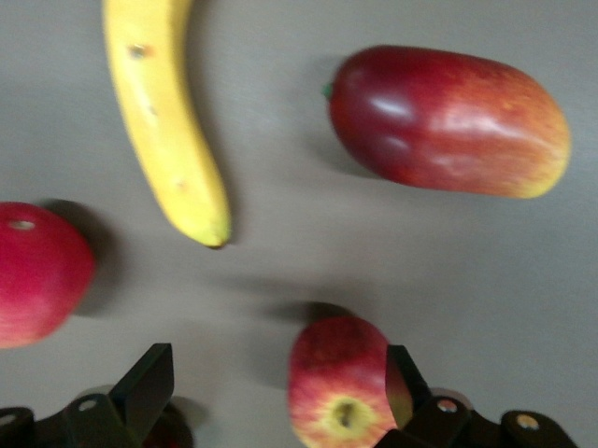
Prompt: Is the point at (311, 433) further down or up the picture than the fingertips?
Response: Down

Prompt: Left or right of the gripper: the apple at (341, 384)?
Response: Right

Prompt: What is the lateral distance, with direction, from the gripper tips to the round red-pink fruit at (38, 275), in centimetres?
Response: Left by 12.4 cm

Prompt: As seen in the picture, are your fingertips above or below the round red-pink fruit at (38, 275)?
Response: Below

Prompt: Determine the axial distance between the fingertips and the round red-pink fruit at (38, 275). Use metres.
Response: Approximately 0.022 m

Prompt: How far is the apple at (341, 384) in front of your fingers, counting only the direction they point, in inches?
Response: Approximately 0.6 in

